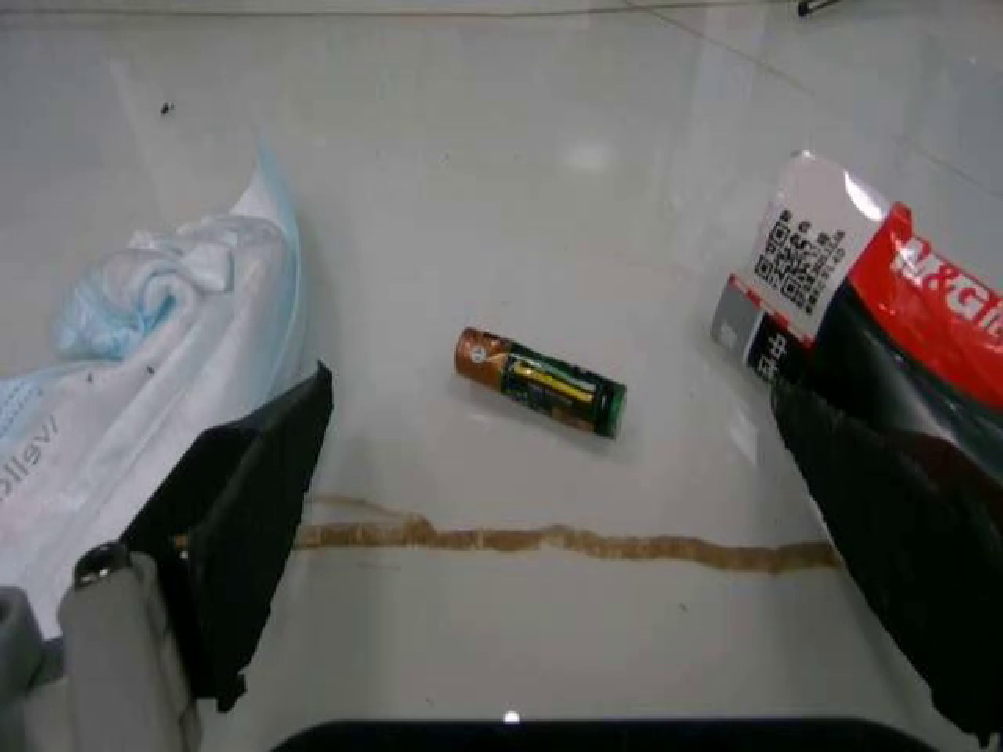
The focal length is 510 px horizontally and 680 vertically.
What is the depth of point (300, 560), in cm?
10.6
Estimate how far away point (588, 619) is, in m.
0.095
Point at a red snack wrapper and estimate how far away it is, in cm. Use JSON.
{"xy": [917, 321], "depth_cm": 9.0}
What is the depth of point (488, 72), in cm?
24.9
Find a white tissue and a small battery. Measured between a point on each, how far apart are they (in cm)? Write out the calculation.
White tissue: pixel (149, 353), depth ≈ 12.7 cm
Small battery: pixel (541, 381), depth ≈ 12.0 cm
Difference in the image plane ≈ 9.9 cm
Depth difference = 12.7 − 12.0 = 0.7 cm
Straight-line distance = √(difference in the image plane² + depth difference²) = √(9.9² + 0.7²) = 9.9 cm
